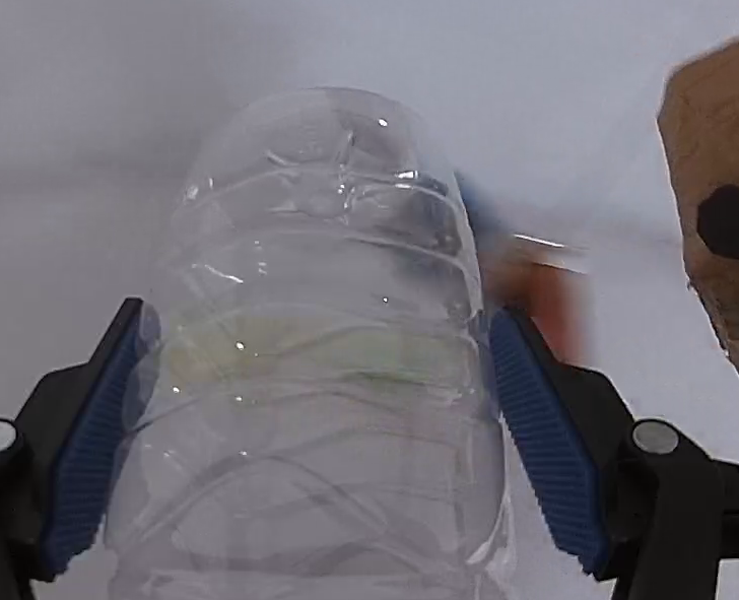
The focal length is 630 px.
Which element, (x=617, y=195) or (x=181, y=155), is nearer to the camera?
(x=181, y=155)

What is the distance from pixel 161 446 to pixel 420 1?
0.293 metres

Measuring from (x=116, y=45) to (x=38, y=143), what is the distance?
0.068 metres

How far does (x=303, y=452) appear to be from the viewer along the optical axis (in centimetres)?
10.7

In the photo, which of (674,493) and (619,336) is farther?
(619,336)

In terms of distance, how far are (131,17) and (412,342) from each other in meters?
0.258

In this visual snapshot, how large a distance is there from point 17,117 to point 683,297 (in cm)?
33.3

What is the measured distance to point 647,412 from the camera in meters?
0.258

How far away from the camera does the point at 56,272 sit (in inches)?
9.13

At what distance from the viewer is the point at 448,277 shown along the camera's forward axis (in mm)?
123

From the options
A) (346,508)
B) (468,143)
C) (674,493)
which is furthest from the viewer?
(468,143)

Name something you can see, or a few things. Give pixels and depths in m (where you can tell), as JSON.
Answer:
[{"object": "clear crushed plastic bottle", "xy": [323, 399]}, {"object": "white round table", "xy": [130, 74], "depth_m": 0.270}]

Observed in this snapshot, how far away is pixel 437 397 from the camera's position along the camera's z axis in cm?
11.6

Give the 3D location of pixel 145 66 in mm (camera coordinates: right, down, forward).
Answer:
(-109, -110, 272)

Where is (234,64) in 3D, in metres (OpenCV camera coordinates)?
(-0.065, -0.113, 0.282)

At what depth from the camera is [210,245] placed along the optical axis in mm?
120

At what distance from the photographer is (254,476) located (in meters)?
0.105

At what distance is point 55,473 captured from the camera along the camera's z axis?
0.253 feet
